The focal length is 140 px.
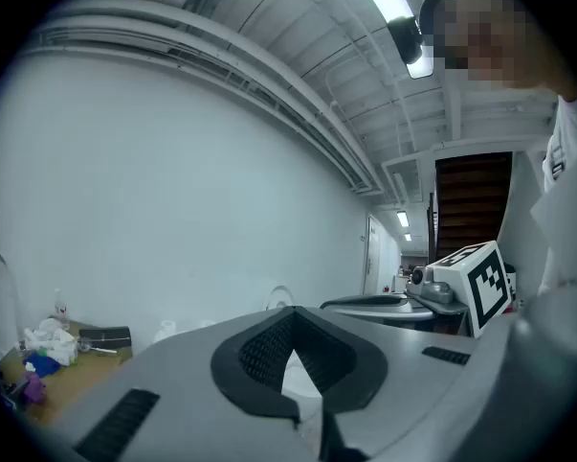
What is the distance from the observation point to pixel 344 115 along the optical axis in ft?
4.477

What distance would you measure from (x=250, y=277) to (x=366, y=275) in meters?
2.637

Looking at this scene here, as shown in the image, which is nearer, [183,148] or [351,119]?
[183,148]

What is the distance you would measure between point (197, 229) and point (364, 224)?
2952 millimetres

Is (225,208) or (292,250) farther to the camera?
(292,250)

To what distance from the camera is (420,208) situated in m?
2.767

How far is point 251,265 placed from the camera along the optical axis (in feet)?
3.689

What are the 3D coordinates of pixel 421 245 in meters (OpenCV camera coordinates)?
(5.172, 0.558, 4.379)

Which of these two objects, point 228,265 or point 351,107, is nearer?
point 228,265

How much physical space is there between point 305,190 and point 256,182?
635mm

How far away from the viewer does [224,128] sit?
101.0cm

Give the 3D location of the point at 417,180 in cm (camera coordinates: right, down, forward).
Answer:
(245.6, -97.8, 211.0)

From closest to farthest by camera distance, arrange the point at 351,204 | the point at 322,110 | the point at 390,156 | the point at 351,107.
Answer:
the point at 322,110 < the point at 351,107 < the point at 390,156 < the point at 351,204

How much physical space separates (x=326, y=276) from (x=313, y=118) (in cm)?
185.2

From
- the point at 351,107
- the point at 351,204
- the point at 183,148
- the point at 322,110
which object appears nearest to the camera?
the point at 183,148

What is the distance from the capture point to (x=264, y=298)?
1.180 meters

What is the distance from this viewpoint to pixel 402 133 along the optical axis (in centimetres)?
132.7

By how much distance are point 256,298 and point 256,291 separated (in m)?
0.060

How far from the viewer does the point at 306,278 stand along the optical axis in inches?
61.05

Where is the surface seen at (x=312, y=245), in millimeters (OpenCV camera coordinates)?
(276, 172, 1642)

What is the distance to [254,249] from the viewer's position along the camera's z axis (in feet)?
3.785

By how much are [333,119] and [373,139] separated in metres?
0.828

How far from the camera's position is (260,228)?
120.6cm
